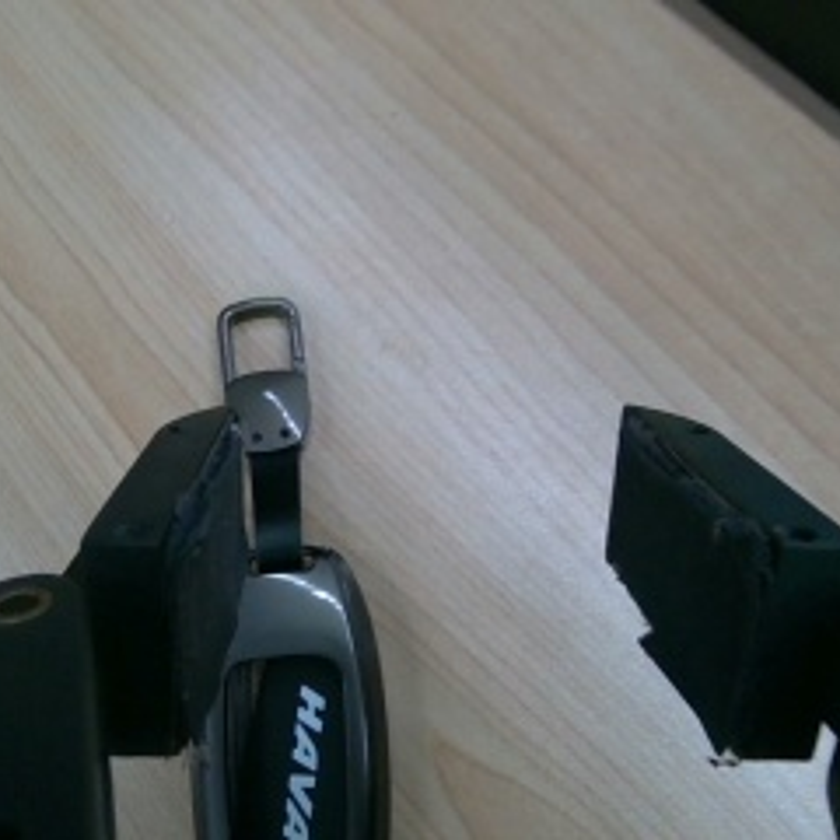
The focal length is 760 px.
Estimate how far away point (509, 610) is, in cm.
18.0
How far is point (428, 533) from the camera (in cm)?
18.6
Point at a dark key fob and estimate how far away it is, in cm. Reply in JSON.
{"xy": [295, 747], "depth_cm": 16.0}
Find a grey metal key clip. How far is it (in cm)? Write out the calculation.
Pixel: (267, 404)
Endpoints: (226, 379), (303, 370)
Apparent size = sqrt((303 - 226)^2 + (379 - 370)^2) = 78 px
True size ≈ 1.9 cm
Distance = focal length * true size / apparent size = 760 * 1.9 / 78 = 18.5 cm
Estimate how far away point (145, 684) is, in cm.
7.2
